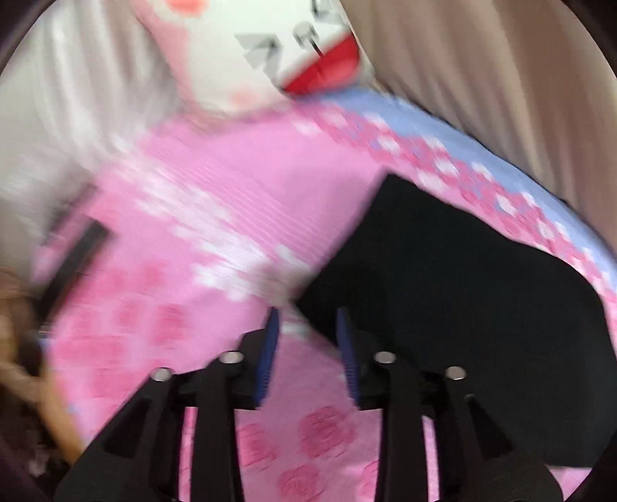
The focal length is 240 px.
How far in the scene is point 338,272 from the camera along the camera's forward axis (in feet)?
0.61

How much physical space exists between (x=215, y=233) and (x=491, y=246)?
0.28 m

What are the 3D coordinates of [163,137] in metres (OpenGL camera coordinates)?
(-0.267, 0.210, -0.339)

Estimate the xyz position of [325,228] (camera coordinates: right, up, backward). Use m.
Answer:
(0.016, 0.021, -0.218)

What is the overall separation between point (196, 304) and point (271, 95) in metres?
0.34

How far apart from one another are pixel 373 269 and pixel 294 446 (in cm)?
14.7

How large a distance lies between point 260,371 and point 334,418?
3.83 inches

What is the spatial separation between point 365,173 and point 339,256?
5.07 inches

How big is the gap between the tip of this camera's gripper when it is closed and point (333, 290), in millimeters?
53

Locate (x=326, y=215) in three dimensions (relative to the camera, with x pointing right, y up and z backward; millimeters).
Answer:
(18, 35, -227)

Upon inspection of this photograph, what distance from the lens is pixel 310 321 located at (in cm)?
16.9

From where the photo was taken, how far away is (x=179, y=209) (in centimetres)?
23.3

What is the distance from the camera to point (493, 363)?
0.14 m

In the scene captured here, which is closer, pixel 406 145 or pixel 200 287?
pixel 200 287

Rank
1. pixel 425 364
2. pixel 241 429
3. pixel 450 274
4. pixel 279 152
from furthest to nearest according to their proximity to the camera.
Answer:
pixel 279 152 → pixel 450 274 → pixel 425 364 → pixel 241 429

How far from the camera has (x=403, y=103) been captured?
38.7cm

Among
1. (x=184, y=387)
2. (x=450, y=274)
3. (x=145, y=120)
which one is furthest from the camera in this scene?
(x=145, y=120)

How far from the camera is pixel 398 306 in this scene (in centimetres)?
16.8

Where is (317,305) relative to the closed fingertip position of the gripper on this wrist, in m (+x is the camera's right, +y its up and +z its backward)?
(0.008, -0.005, -0.044)

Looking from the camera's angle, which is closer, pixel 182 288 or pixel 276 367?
pixel 276 367

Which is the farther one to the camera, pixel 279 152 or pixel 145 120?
pixel 145 120

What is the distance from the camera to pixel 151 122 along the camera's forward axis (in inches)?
13.86

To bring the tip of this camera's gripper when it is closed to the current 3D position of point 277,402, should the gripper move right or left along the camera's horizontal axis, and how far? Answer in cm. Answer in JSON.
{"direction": "left", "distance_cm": 2.1}

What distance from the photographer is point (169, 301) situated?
174mm

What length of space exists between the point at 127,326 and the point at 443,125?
560 millimetres

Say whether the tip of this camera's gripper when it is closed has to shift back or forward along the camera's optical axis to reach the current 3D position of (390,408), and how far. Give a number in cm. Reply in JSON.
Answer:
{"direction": "back", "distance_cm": 7.7}

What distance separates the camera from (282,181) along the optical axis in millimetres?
254
